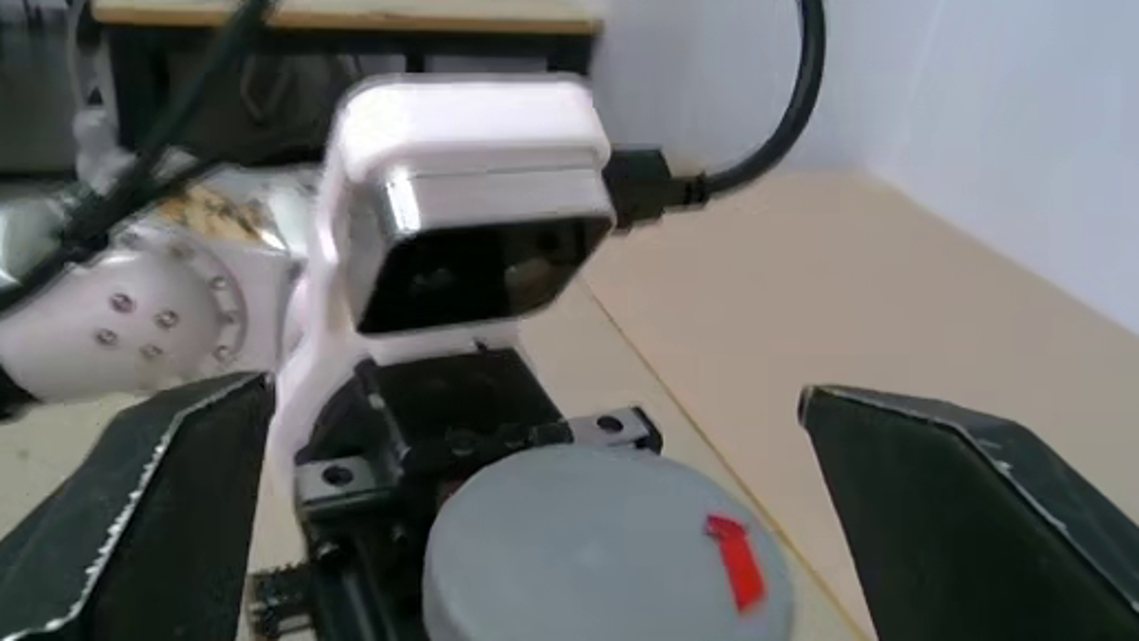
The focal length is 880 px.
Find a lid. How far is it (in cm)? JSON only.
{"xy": [600, 587], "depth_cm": 10.3}
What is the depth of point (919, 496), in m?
0.082
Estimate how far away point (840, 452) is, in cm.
9.6
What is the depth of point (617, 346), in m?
0.555
